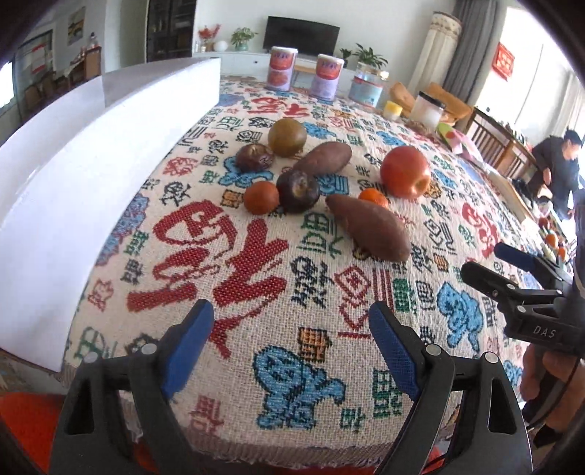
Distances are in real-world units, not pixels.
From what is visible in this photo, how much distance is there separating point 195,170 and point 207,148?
51mm

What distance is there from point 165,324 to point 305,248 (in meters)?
0.125

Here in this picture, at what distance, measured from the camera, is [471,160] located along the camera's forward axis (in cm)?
47.3

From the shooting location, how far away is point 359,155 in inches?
12.37

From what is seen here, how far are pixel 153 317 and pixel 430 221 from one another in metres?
0.309

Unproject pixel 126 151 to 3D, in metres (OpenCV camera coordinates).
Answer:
(-0.152, -0.084, 0.157)

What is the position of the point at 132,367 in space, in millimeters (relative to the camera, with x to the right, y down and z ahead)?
(-53, 43, 54)

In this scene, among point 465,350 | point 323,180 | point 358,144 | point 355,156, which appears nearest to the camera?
point 465,350

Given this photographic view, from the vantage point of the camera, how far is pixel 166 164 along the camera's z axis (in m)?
0.230

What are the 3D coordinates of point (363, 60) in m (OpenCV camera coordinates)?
(0.893, -2.188, 1.952)

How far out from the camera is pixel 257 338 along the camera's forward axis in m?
0.137

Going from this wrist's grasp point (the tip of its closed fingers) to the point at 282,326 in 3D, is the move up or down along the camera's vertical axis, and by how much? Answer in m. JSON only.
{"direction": "down", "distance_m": 0.022}

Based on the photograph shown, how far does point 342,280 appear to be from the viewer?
0.574 feet

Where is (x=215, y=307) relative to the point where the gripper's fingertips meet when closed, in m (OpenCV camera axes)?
(-0.050, 0.010, 0.014)

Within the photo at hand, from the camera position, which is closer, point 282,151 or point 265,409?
point 265,409

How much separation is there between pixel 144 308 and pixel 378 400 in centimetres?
17.5

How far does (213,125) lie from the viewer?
305 millimetres

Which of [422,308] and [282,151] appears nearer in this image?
[422,308]

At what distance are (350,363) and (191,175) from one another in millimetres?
232

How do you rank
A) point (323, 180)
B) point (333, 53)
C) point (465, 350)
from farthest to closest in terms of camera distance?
point (333, 53), point (323, 180), point (465, 350)

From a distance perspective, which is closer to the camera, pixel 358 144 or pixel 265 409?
pixel 265 409

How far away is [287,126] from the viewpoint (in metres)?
0.245

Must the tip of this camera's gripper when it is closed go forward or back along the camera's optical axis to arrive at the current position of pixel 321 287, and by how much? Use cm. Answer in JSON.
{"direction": "forward", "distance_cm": 3.8}

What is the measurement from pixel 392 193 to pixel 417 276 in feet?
0.369

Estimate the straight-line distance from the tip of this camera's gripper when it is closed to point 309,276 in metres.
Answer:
0.046

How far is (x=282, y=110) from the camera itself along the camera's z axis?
0.382 m

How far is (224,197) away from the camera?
0.210 m
